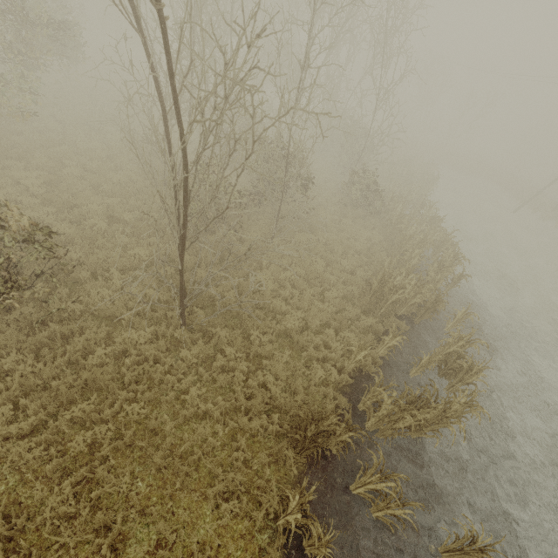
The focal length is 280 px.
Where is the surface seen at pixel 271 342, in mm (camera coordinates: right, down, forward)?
(-225, 1917, 8461)

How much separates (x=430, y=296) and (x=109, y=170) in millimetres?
15335

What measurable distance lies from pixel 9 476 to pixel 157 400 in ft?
8.39

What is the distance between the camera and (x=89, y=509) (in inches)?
191

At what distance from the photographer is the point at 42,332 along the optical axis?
6.91 m

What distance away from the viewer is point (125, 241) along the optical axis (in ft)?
32.3

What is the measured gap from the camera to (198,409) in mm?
6535

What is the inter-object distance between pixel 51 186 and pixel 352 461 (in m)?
14.2

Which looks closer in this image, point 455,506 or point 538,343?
point 455,506

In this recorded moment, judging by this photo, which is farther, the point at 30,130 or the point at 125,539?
the point at 30,130

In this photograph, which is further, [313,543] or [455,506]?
[455,506]

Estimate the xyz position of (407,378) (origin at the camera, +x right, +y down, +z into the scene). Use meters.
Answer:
(4.11, 3.19, 8.91)

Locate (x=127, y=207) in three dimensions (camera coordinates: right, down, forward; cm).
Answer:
(-610, -290, 1124)

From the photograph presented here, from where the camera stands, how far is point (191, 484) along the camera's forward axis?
5473mm

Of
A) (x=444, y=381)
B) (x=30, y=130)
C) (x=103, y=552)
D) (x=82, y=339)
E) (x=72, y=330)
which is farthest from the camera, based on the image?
(x=30, y=130)

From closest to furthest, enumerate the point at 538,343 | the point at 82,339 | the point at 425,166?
the point at 82,339 < the point at 538,343 < the point at 425,166

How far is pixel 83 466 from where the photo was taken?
5.25 meters

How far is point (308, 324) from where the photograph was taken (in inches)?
362

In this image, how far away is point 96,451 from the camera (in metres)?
5.47

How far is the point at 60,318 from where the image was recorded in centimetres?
729

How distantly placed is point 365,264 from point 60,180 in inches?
545
